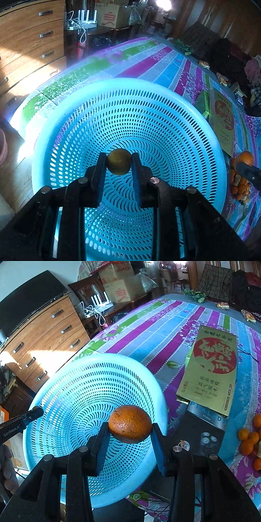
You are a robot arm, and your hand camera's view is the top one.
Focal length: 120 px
Out of the small yellow-green round fruit at (119, 164) and the spot at (137, 55), the one further from the camera is the spot at (137, 55).
The spot at (112, 165) has a depth from the camera of 4.4 in.
By my estimate, the spot at (44, 193) is 2.3 in from the camera.
